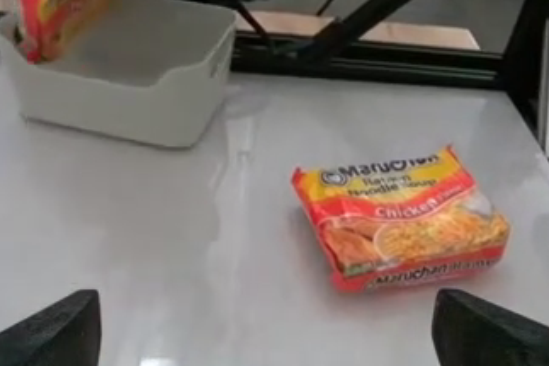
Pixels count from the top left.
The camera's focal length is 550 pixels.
Question: Set the gripper width for the packet at pixel (412, 230): how wide is it?
Answer: 4.9 inches

Question: I'd like the distance from the camera to the packet at pixel (412, 230).
Answer: 14.7 inches

